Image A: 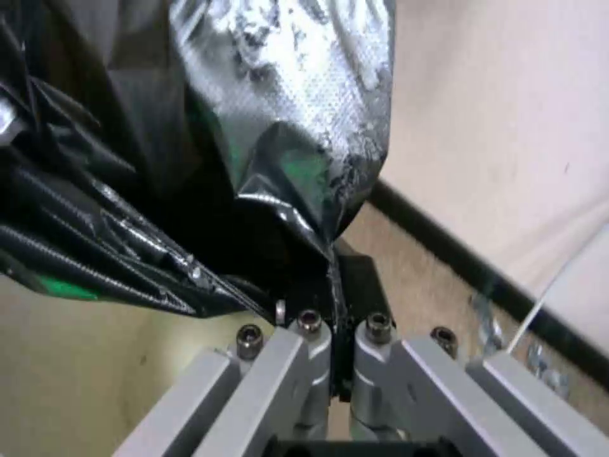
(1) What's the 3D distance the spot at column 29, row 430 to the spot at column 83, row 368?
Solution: 8 centimetres
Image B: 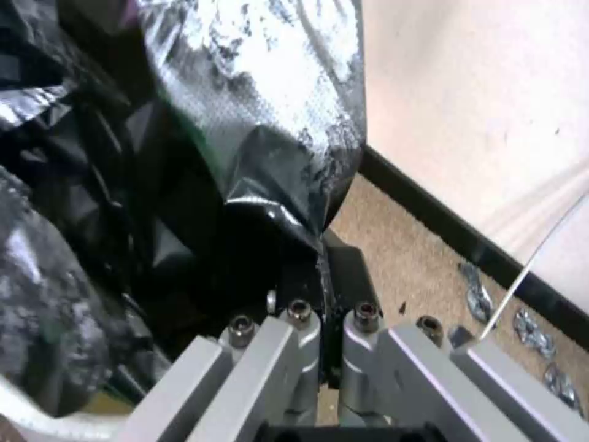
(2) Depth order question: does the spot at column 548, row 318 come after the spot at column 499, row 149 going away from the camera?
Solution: yes
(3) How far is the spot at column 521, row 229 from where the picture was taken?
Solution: 54 centimetres
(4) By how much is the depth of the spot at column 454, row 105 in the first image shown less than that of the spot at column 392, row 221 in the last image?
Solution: 16 centimetres
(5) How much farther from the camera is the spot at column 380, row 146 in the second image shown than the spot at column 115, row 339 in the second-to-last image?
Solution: 17 centimetres
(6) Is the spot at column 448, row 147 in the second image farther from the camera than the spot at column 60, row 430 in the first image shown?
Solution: yes
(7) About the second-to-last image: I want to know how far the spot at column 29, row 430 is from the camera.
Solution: 40 centimetres
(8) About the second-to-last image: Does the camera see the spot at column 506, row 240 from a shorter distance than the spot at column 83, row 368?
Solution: no
